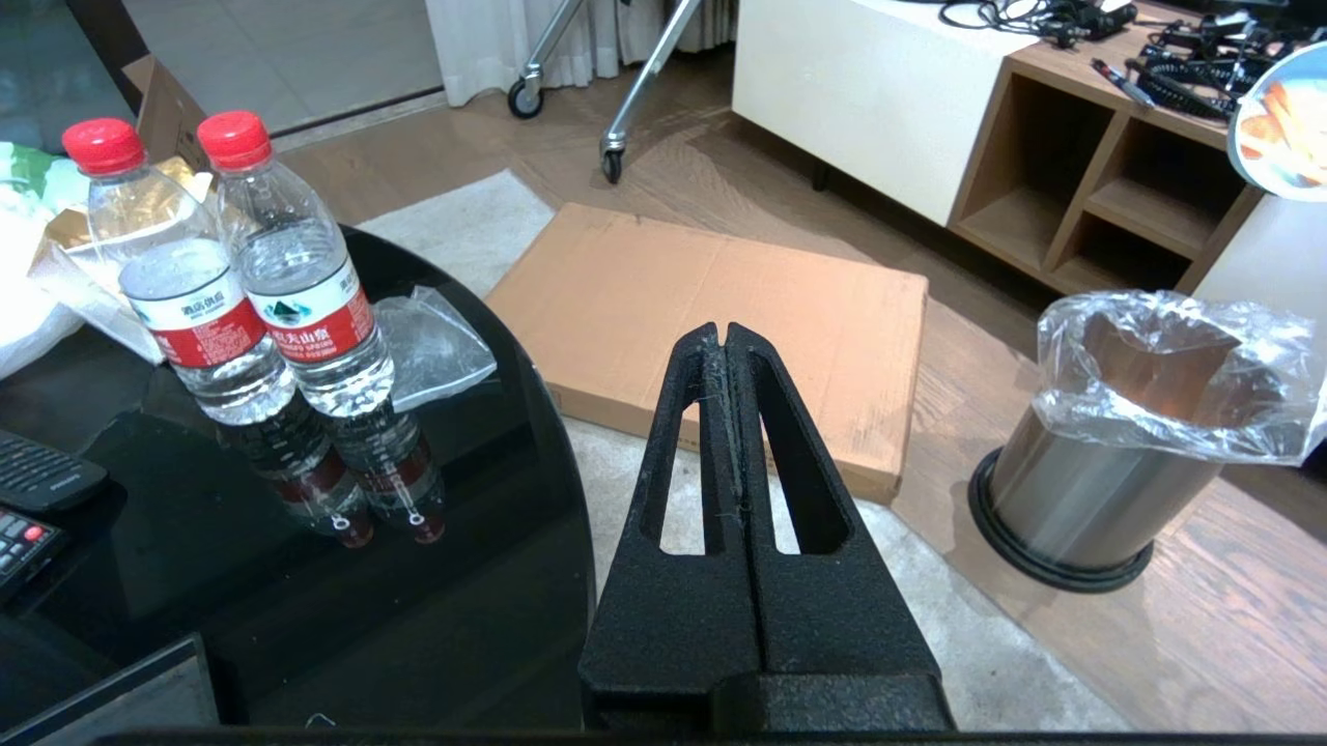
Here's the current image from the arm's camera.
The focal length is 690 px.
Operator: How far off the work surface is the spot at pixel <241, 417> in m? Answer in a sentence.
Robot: Its height is 0.018 m.
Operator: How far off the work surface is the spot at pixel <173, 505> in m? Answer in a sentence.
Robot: It's 0.000 m up.
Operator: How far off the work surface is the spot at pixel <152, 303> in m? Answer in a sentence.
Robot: Its height is 0.118 m.
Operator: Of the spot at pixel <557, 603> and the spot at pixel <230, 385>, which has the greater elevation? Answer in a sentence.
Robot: It's the spot at pixel <230, 385>.
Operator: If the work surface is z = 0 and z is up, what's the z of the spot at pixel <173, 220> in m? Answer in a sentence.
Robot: Its height is 0.159 m.
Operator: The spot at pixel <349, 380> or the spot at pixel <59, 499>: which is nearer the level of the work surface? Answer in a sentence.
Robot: The spot at pixel <59, 499> is lower.
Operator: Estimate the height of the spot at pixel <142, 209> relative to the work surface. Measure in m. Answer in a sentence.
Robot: Its height is 0.170 m.
